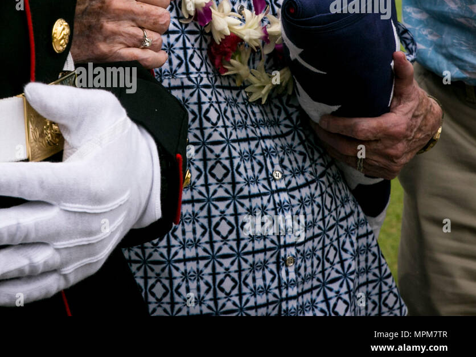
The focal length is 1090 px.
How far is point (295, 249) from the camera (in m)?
1.114
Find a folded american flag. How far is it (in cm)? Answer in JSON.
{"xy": [345, 46], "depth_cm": 105.7}
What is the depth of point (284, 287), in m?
1.108
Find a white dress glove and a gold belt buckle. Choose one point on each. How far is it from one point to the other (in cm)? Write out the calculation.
White dress glove: pixel (58, 200), depth ≈ 80.2 cm
Gold belt buckle: pixel (44, 127), depth ≈ 84.1 cm
Difference across the image ≈ 5.5 cm
Depth difference = 84.1 − 80.2 = 3.9 cm
Straight-line distance = √(difference across the image² + depth difference²) = √(5.5² + 3.9²) = 6.7 cm
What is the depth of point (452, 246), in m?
1.451
